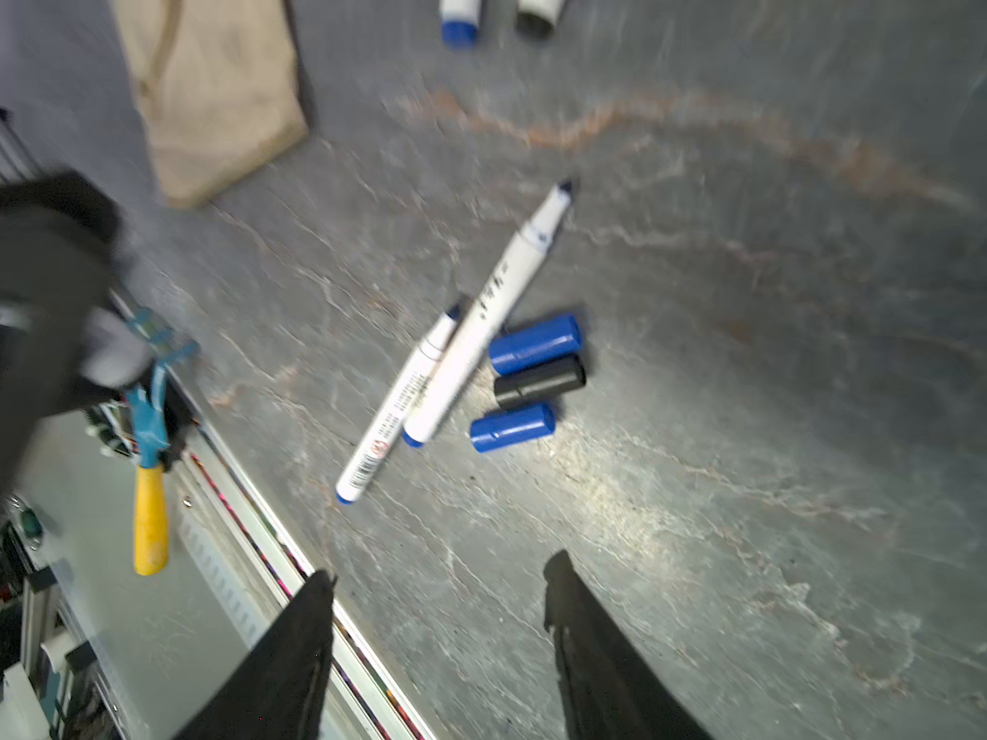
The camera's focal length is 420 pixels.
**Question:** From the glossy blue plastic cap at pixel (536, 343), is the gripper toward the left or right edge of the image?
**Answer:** left

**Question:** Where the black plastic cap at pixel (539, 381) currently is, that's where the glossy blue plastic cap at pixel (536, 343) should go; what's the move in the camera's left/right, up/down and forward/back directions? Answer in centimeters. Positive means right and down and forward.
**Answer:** (0.2, 1.4, 0.2)

